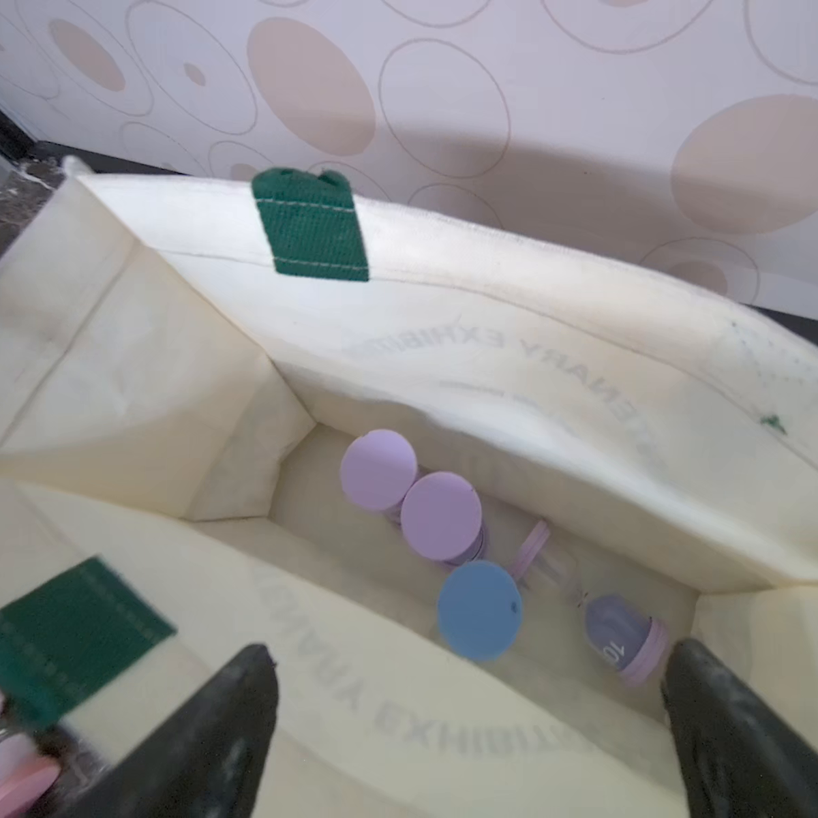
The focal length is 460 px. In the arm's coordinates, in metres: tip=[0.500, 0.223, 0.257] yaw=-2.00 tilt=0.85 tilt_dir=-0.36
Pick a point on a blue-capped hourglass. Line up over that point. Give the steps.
Blue-capped hourglass: pixel (480, 619)
Spot straight below the gripper: (495, 633)
Offset right in the image ≈ -0.008 m
Offset up in the image ≈ 0.006 m
Image right, in the arm's axes = (cos(yaw), sin(yaw)) = (cos(-2.00), sin(-2.00)) = (-0.416, -0.909)
Image up, in the arm's axes = (-sin(yaw), cos(yaw)) = (0.909, -0.416)
Move = offset right × image right + offset up × image up = -0.008 × (-0.416, -0.909) + 0.006 × (0.909, -0.416) = (0.009, 0.005) m
New position = tip + move = (0.500, 0.223) + (0.009, 0.005) = (0.509, 0.228) m
Distance to move = √(0.009² + 0.005²) = 0.010 m
Lined up to begin with (within 0.02 m)? 0.010 < 0.02, so yes
